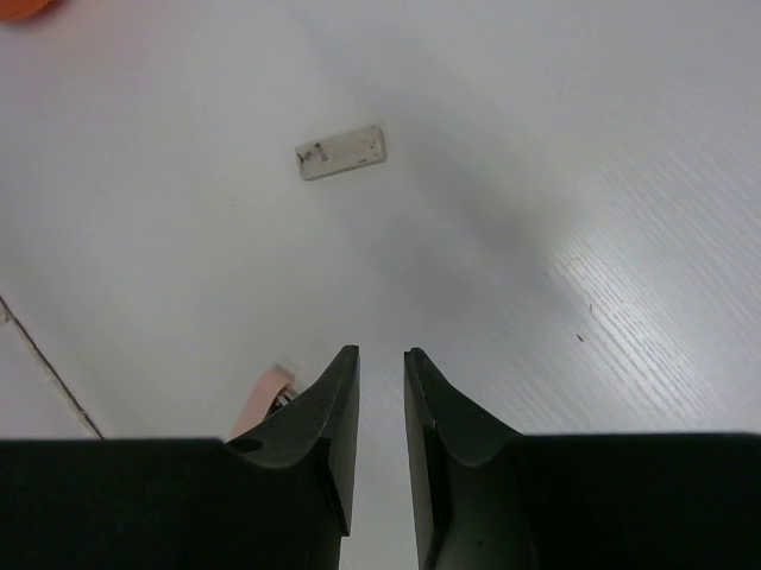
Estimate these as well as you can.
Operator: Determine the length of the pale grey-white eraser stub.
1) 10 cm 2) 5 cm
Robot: 2
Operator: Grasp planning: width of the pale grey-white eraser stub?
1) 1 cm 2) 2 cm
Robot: 2
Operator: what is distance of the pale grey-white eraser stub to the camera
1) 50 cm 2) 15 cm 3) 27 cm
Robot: 3
